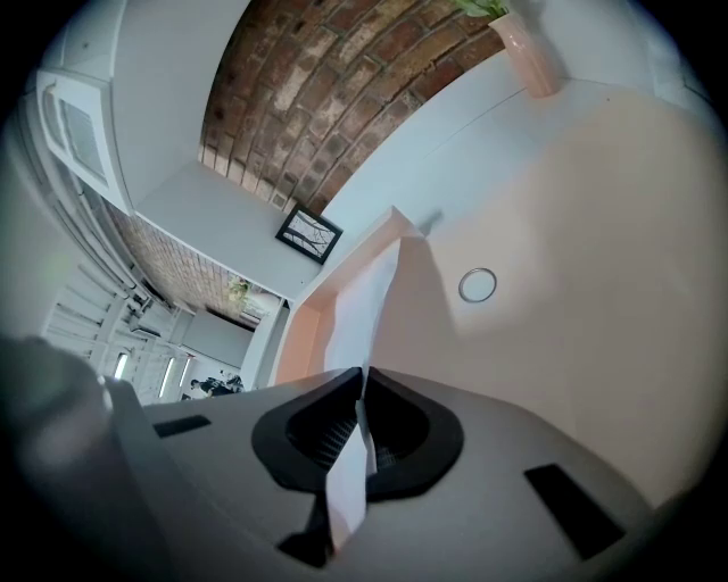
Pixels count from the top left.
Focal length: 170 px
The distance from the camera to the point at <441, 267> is 15.1 centimetres.
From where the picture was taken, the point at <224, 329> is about 179.4 centimetres away.
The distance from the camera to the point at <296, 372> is 19.1 centimetres.
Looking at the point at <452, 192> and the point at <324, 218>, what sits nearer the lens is the point at <452, 192>.
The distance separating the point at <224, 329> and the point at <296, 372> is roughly 236.0 centimetres.
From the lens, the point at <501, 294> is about 9.7 centimetres away.
